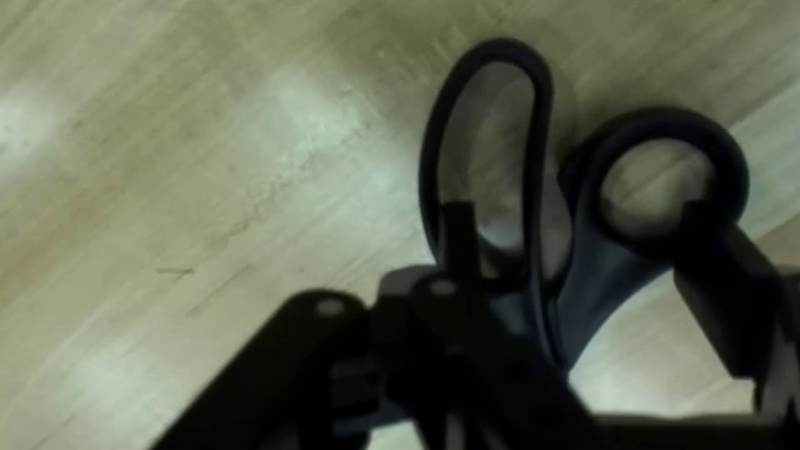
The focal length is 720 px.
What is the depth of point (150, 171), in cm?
19.7
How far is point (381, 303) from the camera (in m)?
0.127
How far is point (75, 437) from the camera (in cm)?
22.5
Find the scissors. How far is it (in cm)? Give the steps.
Location: (552, 307)
Endpoints: (447, 79), (665, 271)
Span in pixels = √((665 - 447)² + (271 - 79)²) = 290 px
True span ≈ 7.1 cm
Depth = focal length × true span / span in pixels = 720 × 7.1 / 290 = 17.6 cm
